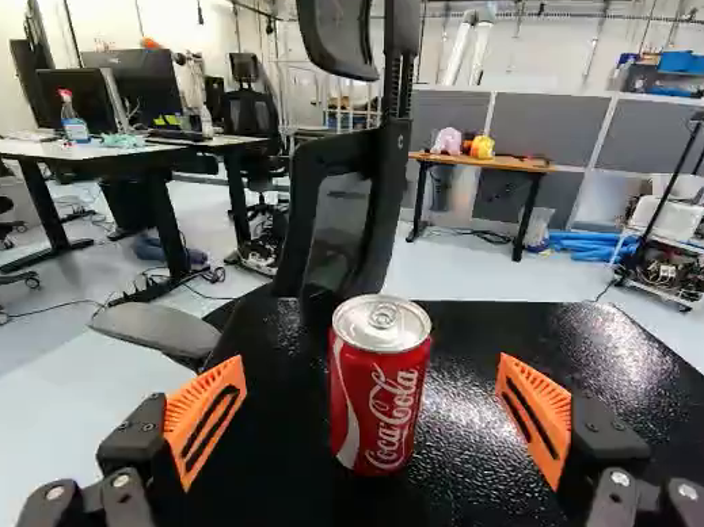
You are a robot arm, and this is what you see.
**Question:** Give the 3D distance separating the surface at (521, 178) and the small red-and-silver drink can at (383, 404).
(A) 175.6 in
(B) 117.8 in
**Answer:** (B)

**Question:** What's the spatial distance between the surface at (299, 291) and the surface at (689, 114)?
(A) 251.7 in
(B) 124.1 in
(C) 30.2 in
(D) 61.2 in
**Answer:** (B)

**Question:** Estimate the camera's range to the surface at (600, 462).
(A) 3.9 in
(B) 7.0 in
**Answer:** (A)

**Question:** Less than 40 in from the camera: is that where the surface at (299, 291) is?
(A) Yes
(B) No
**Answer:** (A)

